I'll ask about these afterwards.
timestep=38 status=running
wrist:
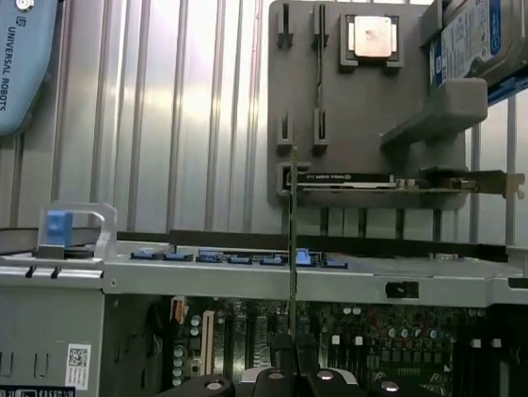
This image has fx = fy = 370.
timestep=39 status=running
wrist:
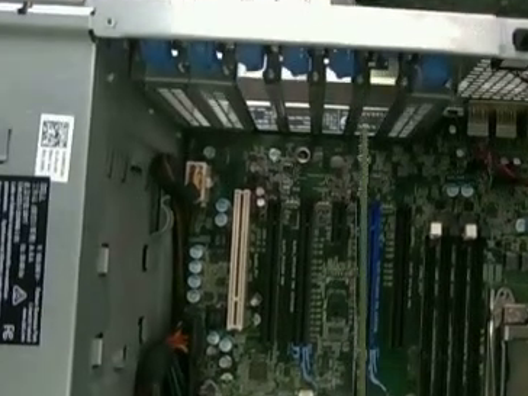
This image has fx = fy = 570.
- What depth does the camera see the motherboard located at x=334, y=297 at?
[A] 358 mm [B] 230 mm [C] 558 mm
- A
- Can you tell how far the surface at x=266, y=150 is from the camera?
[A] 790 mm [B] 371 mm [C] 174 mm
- B
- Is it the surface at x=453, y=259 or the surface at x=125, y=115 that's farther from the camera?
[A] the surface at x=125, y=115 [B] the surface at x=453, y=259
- B
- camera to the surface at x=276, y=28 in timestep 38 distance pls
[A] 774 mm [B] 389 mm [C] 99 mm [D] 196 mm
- B
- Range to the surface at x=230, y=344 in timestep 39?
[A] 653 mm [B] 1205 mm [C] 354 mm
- C
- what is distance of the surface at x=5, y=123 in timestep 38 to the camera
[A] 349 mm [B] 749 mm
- A
